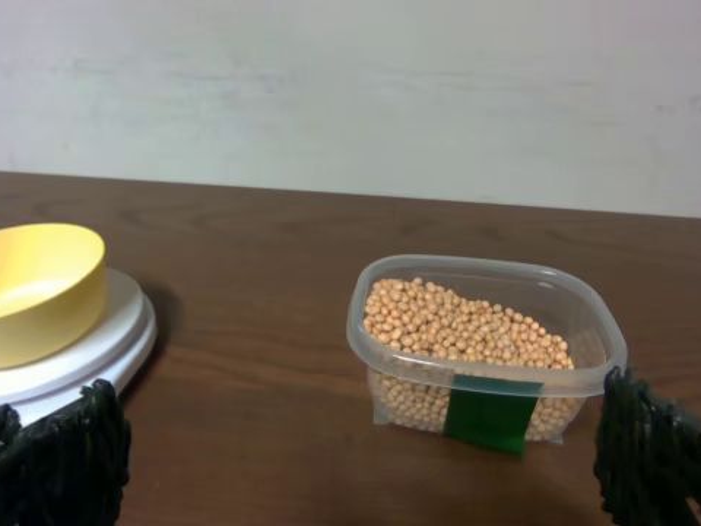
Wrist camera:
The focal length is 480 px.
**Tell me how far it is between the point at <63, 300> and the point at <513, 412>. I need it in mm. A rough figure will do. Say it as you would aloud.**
two hundred sixty-three millimetres

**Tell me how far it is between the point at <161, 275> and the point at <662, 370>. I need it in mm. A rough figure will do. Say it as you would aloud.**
four hundred twenty-five millimetres

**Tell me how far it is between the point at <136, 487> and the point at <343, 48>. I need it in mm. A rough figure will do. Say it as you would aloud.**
four hundred sixty-one millimetres

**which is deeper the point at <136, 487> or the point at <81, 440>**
the point at <136, 487>

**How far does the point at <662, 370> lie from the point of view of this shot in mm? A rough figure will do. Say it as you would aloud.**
three hundred forty-one millimetres

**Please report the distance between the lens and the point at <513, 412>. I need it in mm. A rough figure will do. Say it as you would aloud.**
two hundred fifty-nine millimetres

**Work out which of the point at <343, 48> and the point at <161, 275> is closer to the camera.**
the point at <161, 275>

